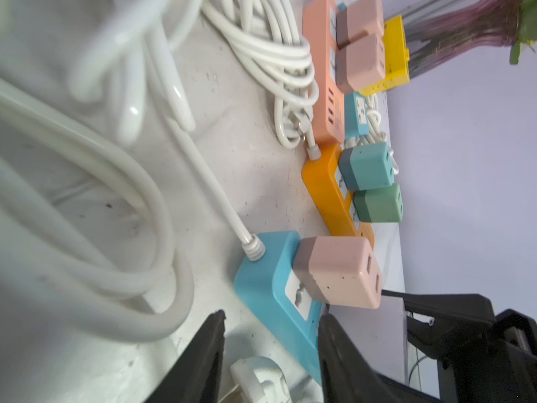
What's the planar correction from the current tool axis to the teal charger located at (365, 167), in mm? Reply in plain English. -> About 92 millimeters right and 11 millimeters up.
How far ahead along the tool axis is the teal charger located at (365, 167) from the TCP, in mm? Reply in plain English. -> Around 156 millimeters to go.
